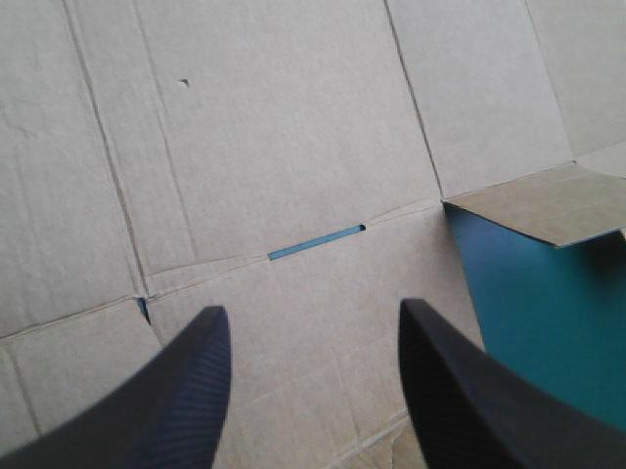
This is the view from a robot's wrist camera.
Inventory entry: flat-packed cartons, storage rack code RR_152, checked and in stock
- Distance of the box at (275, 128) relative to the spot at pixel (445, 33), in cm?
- 14.9 cm
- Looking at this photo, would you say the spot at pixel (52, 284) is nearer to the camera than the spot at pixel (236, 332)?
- Yes
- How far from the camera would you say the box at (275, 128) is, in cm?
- 25.4 cm
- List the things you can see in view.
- Creased cardboard, a raised cardboard flap, a teal surface, and two dark gripper fingers.
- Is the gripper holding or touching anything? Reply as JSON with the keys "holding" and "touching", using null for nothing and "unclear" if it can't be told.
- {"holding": null, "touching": "unclear"}
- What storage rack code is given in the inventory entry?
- RR_152
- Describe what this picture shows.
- A close view of flattened, creased cardboard with a flap folded up at the right, showing a teal surface underneath, and two blurry dark gripper fingers at the bottom.
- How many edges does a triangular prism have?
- A triangular prism has nine edges.
